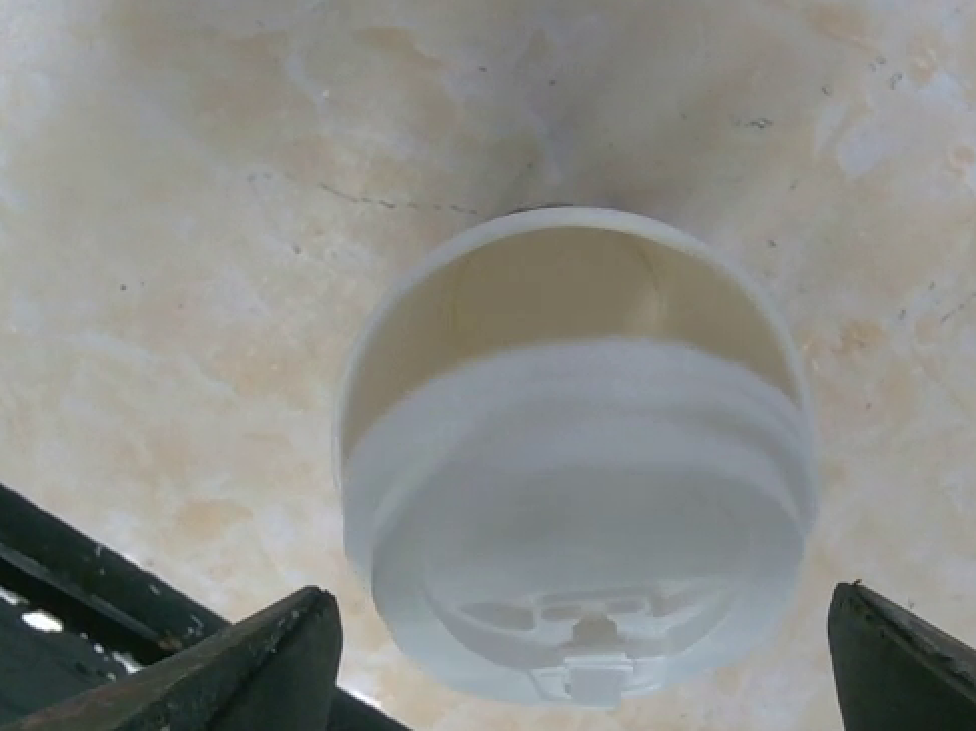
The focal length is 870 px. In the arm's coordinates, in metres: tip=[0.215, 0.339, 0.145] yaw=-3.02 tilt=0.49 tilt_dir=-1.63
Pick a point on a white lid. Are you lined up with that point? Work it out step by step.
White lid: pixel (578, 485)
Where the gripper would land: (580, 587)
Gap right in the image ~ 0.000 m
Gap up in the image ~ 0.022 m
Image right, in the arm's axes = (cos(yaw), sin(yaw)) = (cos(-3.02), sin(-3.02)) = (-0.993, -0.121)
Image up, in the arm's axes = (-sin(yaw), cos(yaw)) = (0.121, -0.993)
Move = gap right * image right + gap up * image up = 0.000 * (-0.993, -0.121) + 0.022 * (0.121, -0.993) = (0.003, -0.022) m
New position = tip + move = (0.215, 0.339) + (0.003, -0.022) = (0.218, 0.317) m
Length of the move = sqrt(0.003**2 + (-0.022)**2) = 0.022 m
Lined up (within 0.02 m)? 0.022 >= 0.02, so no
